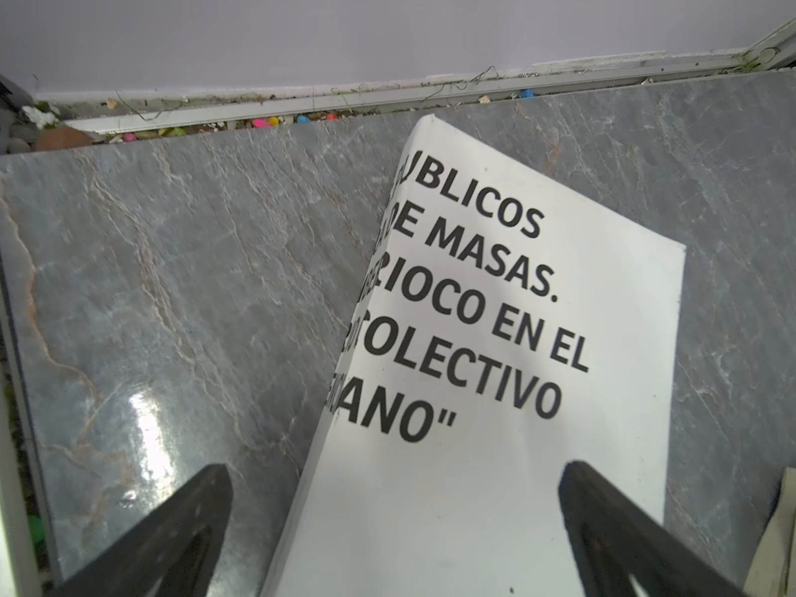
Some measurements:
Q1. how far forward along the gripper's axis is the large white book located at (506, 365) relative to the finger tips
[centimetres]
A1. 5.7

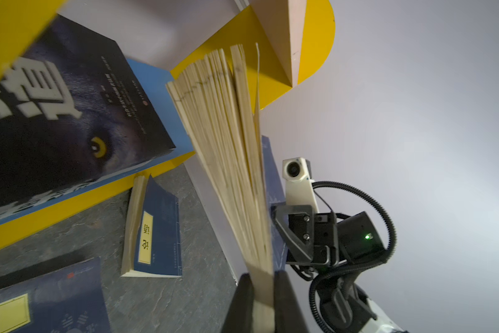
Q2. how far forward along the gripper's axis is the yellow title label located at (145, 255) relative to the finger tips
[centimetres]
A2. 22.0

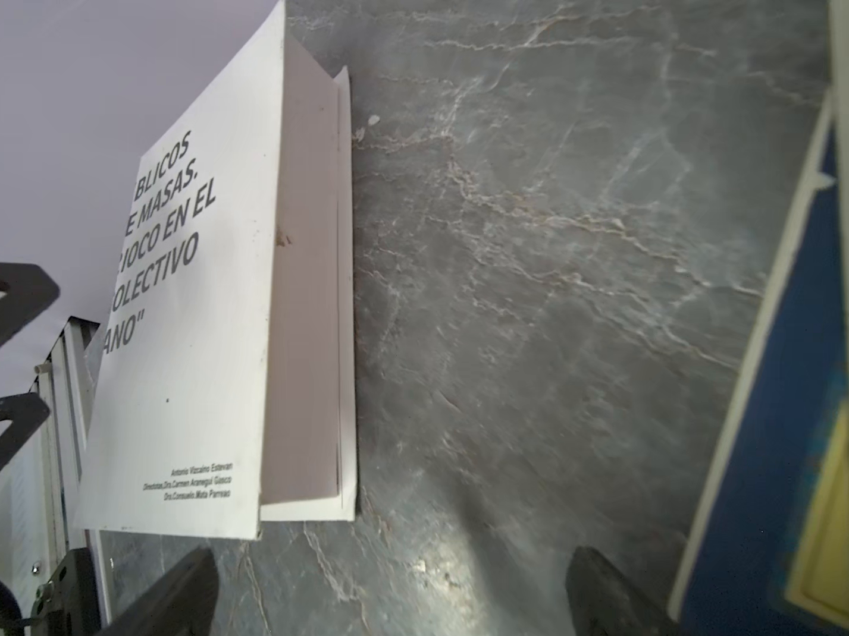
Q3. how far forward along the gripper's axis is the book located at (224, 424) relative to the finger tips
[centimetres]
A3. 5.7

